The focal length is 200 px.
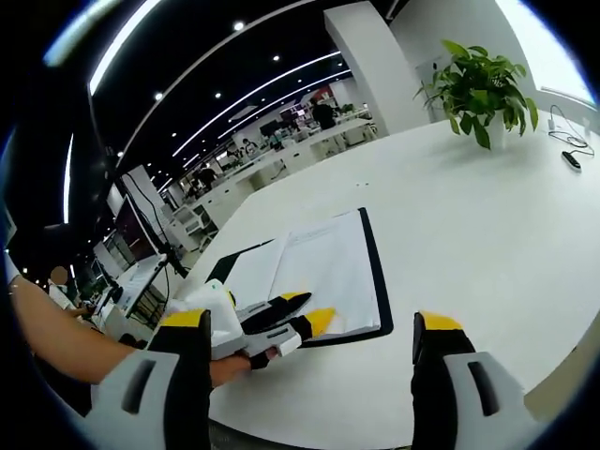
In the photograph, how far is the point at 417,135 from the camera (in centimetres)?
77.3

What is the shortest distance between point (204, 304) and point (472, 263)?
1.092 ft

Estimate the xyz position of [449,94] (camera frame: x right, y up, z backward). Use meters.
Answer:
(0.447, 0.431, -0.391)

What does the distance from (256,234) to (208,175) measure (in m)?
4.66

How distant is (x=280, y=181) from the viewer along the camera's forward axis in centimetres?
114.9

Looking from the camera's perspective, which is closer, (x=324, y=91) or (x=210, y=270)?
(x=210, y=270)

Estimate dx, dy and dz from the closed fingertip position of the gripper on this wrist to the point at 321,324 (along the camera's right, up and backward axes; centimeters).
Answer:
(1.2, -5.8, -10.5)

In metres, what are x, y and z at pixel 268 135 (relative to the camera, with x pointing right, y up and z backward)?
(-1.173, 2.817, -5.330)

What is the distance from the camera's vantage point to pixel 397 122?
221.9 centimetres

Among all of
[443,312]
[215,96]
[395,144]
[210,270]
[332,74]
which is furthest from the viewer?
[332,74]

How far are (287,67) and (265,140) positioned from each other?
2.30m

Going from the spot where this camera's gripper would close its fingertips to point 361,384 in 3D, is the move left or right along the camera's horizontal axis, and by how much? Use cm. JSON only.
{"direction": "right", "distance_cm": 5.4}

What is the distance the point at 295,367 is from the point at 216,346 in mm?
114

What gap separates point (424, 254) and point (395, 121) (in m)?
2.67

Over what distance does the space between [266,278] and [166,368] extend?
32.9 centimetres

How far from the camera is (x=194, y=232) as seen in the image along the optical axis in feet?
10.17

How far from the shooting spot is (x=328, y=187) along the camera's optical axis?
68.7cm

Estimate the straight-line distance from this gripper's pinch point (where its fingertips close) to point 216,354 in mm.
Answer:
122

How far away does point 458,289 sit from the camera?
0.19 meters

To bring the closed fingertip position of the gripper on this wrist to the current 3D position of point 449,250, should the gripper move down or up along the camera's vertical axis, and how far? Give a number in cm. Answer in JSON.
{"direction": "up", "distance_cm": 3.1}

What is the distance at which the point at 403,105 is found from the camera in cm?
207.9

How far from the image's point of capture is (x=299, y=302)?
281 mm

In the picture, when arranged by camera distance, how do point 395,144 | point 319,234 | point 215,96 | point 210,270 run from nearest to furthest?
1. point 319,234
2. point 210,270
3. point 395,144
4. point 215,96

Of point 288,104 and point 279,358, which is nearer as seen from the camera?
point 279,358

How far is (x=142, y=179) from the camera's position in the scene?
347.9 cm

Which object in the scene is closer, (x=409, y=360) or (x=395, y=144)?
(x=409, y=360)

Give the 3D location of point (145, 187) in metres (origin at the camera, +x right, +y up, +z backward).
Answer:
(-3.965, 1.033, -3.552)
